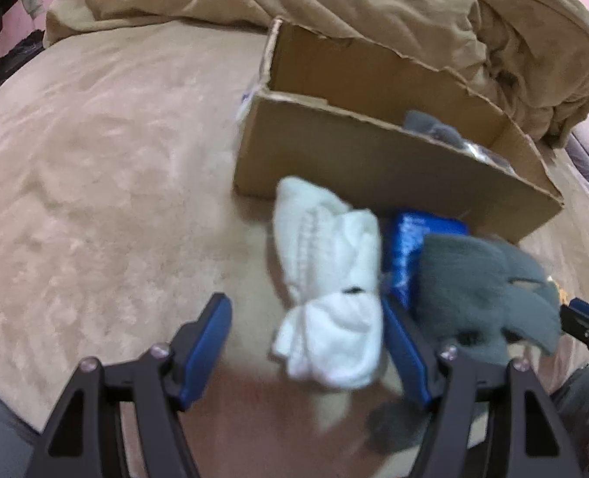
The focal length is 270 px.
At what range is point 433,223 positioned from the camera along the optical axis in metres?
0.136

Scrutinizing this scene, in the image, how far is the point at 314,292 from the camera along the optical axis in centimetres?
10.0

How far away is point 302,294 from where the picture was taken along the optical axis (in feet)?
0.336

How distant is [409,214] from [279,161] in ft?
0.254

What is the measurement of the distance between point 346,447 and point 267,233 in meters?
0.120

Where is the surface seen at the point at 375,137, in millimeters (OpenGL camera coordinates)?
(33, 42, -102)

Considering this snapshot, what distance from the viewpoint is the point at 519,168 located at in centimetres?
18.3

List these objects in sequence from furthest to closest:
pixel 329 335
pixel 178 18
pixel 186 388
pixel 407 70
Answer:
pixel 178 18, pixel 407 70, pixel 329 335, pixel 186 388

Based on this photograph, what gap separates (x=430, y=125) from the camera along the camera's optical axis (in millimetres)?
176

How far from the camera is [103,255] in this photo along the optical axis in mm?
113

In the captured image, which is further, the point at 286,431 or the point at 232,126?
the point at 232,126

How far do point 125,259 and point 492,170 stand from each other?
201mm

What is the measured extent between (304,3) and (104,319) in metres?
0.407

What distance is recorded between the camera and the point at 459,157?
0.355ft

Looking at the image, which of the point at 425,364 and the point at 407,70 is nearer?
the point at 425,364

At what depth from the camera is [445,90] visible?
0.184 m

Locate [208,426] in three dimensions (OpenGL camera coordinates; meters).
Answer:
(-0.039, -0.083, -0.092)

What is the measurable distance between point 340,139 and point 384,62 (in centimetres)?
13.1

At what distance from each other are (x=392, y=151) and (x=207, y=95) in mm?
166

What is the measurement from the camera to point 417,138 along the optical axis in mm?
100

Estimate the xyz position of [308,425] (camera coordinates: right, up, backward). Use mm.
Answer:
(6, -87, -102)

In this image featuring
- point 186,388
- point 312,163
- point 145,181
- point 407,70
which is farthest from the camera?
point 407,70

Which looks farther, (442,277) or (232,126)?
(232,126)
